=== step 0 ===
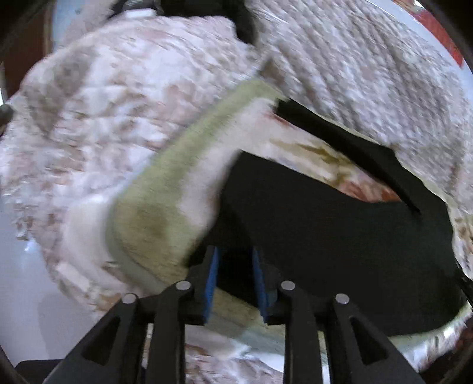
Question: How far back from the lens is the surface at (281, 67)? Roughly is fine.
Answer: Approximately 36 cm

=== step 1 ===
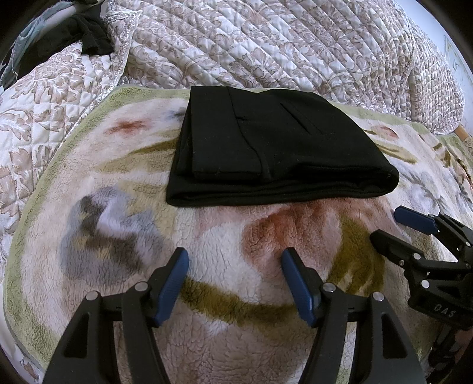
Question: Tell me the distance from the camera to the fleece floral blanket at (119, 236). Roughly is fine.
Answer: Approximately 11 cm

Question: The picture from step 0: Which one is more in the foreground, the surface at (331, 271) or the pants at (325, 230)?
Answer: The surface at (331, 271)

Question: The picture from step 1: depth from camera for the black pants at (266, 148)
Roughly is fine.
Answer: Approximately 14 cm

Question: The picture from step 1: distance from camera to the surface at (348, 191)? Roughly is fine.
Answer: Approximately 14 cm

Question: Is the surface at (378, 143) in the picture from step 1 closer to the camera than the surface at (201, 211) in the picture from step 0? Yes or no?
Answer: No

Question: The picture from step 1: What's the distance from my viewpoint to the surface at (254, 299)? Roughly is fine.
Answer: Approximately 10 cm

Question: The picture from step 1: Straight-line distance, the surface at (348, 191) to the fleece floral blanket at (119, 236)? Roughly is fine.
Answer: Approximately 19 cm

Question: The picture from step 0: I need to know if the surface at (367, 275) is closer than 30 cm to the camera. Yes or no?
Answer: Yes

